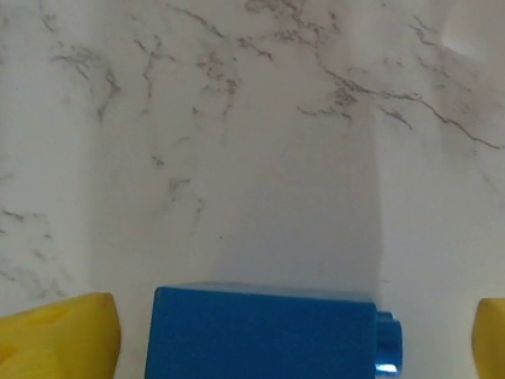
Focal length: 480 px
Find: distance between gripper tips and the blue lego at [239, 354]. 0.018 meters.
